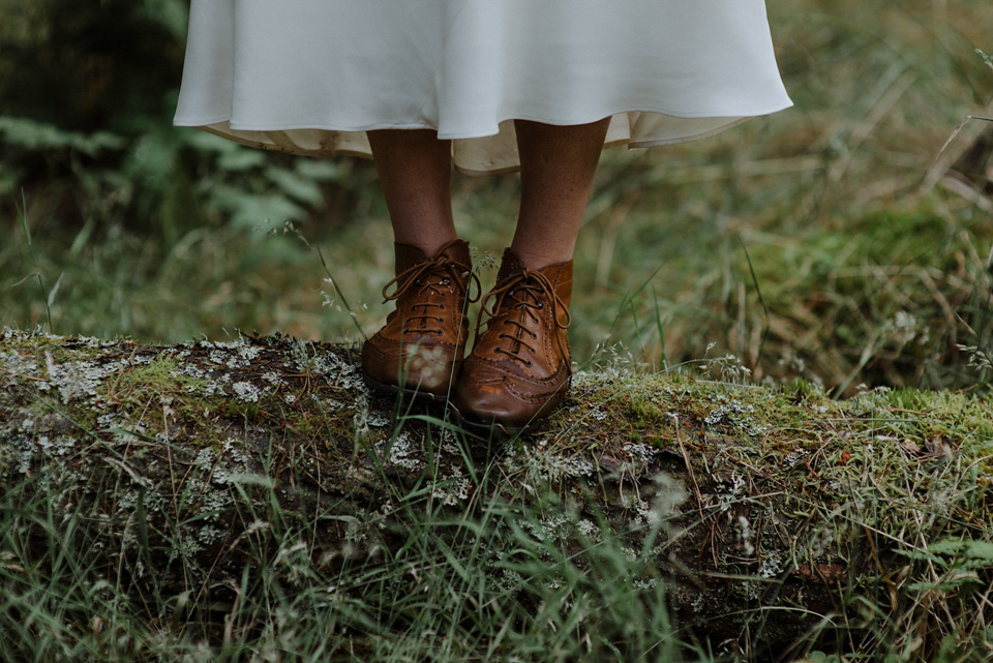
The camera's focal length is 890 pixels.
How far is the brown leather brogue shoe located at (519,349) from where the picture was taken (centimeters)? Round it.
83 centimetres
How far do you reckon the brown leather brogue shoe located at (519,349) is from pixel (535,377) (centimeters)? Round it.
3 centimetres
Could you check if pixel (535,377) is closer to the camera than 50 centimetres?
nope
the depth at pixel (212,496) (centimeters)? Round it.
78 centimetres
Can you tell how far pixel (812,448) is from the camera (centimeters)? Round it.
83 centimetres
